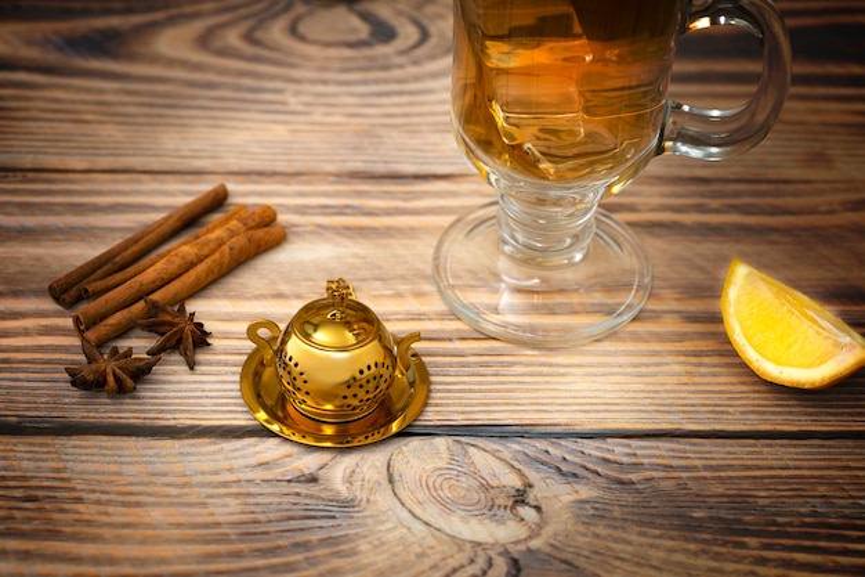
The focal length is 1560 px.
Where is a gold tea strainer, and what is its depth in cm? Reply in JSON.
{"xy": [333, 374], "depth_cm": 44.5}
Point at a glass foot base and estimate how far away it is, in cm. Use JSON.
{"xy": [540, 285], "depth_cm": 51.2}
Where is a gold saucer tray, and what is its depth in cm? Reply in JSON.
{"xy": [332, 432], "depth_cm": 45.6}
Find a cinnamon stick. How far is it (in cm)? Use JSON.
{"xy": [191, 280], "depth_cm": 50.3}
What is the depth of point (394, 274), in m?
0.518
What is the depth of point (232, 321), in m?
0.497
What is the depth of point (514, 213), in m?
0.505
